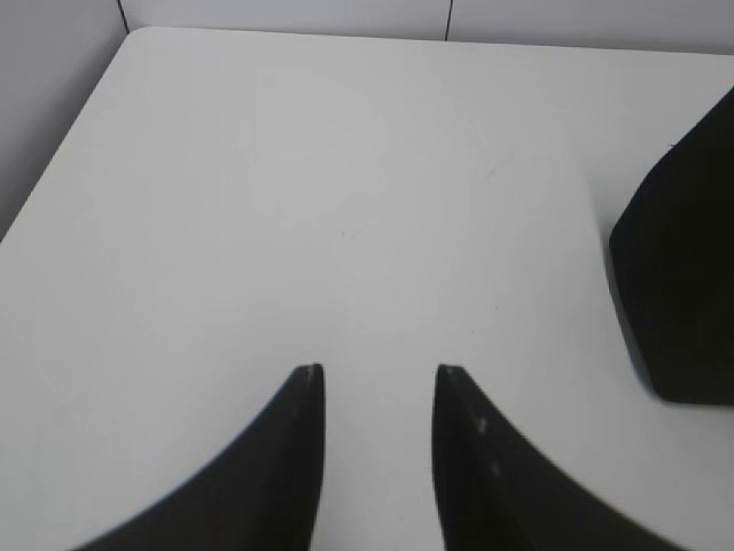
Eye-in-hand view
How much distance lies between the spot at (594, 458) and the spot at (130, 260), point to point?
[A] 32.0 centimetres
[B] 60.9 centimetres
Answer:
A
How much distance lies between the spot at (538, 32) and the spot at (338, 129), point to point?
[A] 50.3 centimetres
[B] 30.0 centimetres
Answer:
B
How much distance lies between the spot at (458, 260) and the spot at (569, 122), point to point?
[A] 16.3 centimetres
[B] 22.8 centimetres
[C] 11.6 centimetres
Answer:
B
Is it the spot at (594, 458) or the spot at (338, 129) that's farther from the camera?
[A] the spot at (338, 129)
[B] the spot at (594, 458)
Answer:
A
